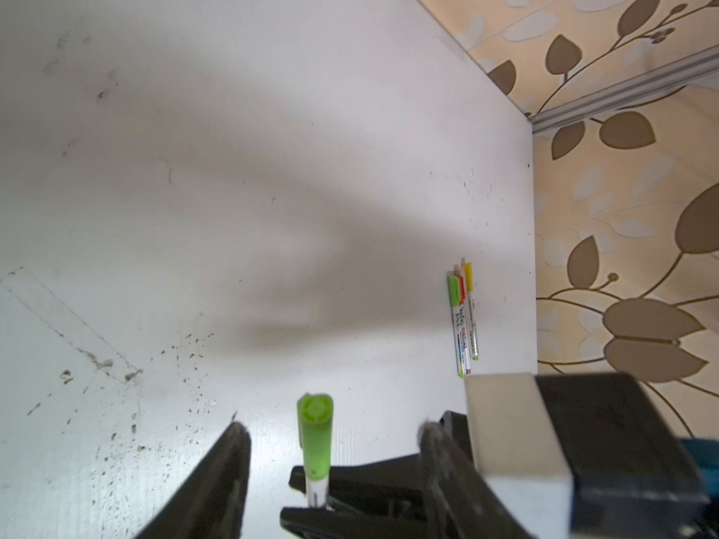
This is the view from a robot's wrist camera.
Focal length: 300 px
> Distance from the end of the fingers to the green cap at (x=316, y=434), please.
about 0.8 centimetres
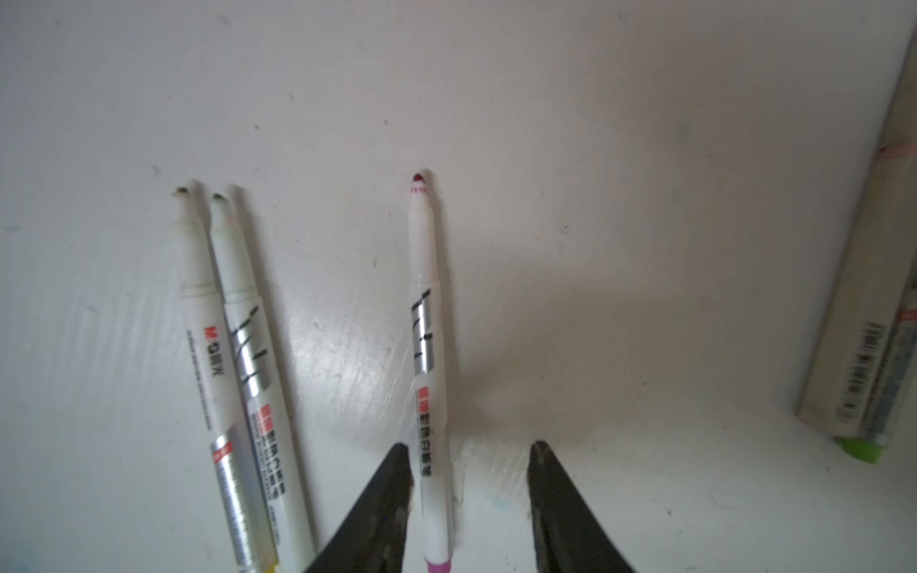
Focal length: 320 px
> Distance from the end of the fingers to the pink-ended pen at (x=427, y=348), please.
about 3.5 centimetres
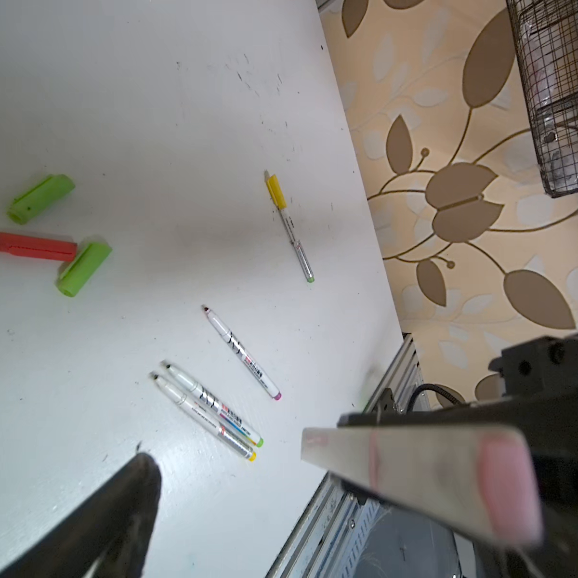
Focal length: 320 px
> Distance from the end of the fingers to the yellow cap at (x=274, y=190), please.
about 35.3 centimetres
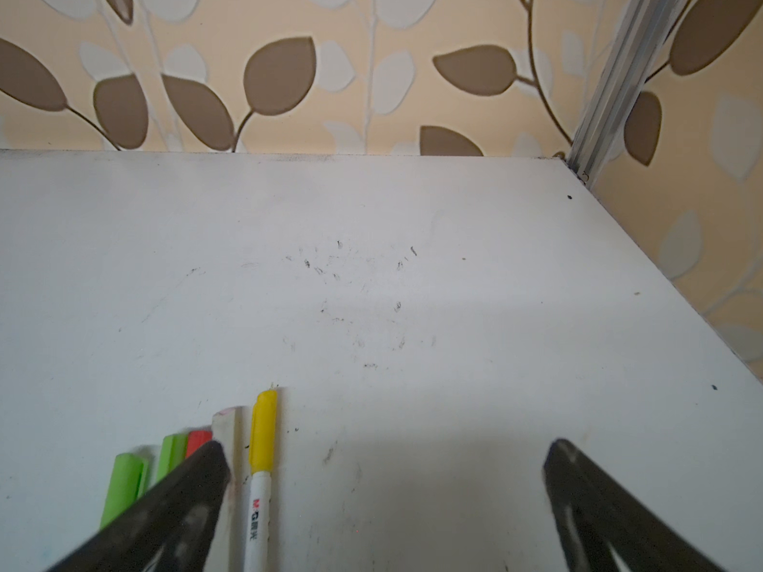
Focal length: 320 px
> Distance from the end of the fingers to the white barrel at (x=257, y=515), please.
about 10.7 centimetres
